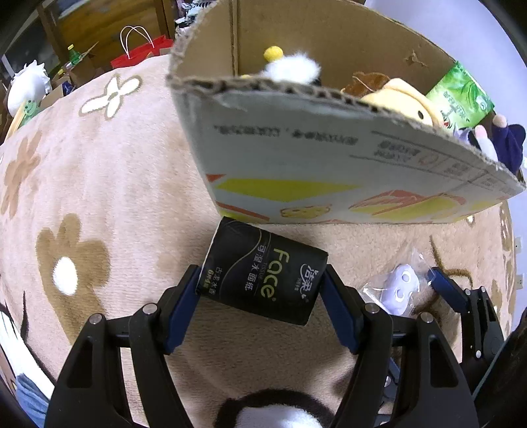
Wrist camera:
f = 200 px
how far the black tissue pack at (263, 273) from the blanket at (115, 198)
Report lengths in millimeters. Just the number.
131

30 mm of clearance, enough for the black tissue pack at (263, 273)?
No.

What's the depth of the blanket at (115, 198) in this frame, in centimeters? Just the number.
13.3

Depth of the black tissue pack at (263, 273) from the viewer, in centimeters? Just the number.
9.8

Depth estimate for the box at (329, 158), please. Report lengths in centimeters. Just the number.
5.4

